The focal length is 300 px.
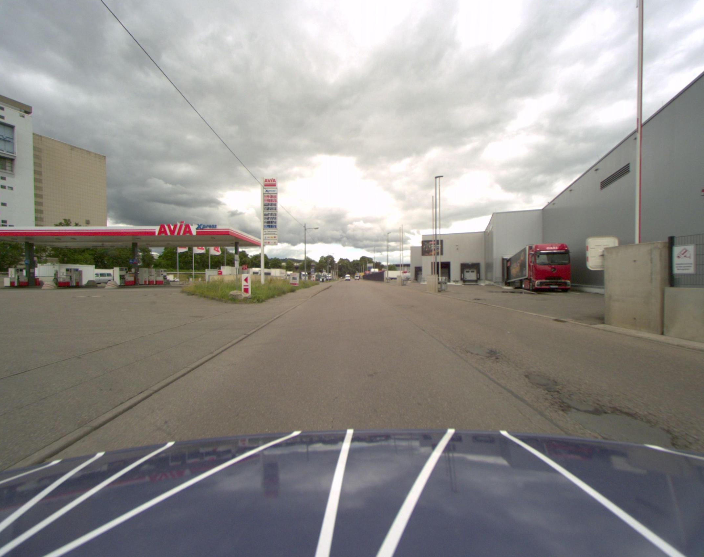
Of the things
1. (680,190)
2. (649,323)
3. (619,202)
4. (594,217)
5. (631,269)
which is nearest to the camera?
(649,323)

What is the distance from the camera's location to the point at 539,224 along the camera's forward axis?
37.3 m

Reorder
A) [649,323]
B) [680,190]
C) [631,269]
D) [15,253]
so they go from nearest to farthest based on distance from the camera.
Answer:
[649,323] < [631,269] < [680,190] < [15,253]

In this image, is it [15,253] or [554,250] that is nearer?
[554,250]

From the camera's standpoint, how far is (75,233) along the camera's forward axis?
25998 mm

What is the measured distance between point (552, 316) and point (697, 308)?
421 cm

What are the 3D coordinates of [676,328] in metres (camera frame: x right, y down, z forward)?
(6.79, 1.04, 6.29)

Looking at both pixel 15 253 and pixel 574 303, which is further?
pixel 15 253

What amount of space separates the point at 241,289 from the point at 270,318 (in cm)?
816

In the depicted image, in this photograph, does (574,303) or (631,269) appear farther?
(574,303)

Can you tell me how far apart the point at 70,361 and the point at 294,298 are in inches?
582

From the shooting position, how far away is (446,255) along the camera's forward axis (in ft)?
191

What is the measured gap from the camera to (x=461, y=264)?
57074 millimetres

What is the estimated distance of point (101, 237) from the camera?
2811 cm

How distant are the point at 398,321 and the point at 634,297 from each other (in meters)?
5.98

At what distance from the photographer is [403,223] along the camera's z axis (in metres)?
40.7

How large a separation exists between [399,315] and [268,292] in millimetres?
10080

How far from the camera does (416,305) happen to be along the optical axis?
14.4 meters

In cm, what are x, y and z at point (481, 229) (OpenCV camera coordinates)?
(2414, -909, 5595)

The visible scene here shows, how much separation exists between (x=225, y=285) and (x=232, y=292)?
5.69m

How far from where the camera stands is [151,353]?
6.32 m

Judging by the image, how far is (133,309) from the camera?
1350cm

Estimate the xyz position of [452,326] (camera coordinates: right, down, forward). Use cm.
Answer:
(295, 142, 882)
